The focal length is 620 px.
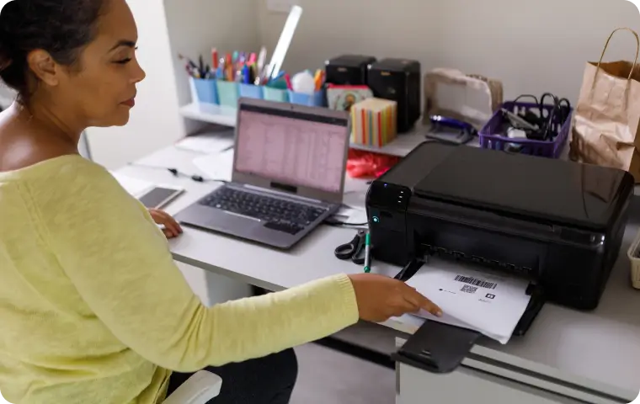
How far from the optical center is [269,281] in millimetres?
1212

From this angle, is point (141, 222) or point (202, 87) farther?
point (202, 87)

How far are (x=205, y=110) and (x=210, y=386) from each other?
113 centimetres

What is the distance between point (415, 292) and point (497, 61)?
980 millimetres

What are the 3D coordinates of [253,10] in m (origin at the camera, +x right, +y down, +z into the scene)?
(-0.23, -0.65, 2.12)

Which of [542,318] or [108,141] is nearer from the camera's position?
[542,318]

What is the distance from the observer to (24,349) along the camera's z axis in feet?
2.99

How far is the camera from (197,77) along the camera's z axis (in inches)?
75.5

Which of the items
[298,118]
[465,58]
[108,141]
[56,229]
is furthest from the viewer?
[108,141]

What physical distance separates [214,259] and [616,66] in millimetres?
1012

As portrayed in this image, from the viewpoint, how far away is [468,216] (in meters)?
1.11

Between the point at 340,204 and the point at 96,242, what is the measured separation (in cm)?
74

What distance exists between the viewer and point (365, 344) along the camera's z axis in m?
2.02

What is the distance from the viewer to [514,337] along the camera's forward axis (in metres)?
1.01

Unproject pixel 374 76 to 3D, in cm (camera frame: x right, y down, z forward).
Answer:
(15, -35, 172)

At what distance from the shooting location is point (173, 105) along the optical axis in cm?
200

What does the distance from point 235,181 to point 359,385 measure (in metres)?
0.74

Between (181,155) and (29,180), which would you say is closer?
(29,180)

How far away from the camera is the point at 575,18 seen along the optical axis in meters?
1.61

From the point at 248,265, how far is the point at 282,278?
93mm

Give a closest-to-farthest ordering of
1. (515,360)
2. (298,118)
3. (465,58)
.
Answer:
(515,360), (298,118), (465,58)

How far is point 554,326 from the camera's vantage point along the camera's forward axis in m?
1.04

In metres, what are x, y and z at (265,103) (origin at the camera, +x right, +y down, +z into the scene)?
(-0.14, -0.25, 1.55)
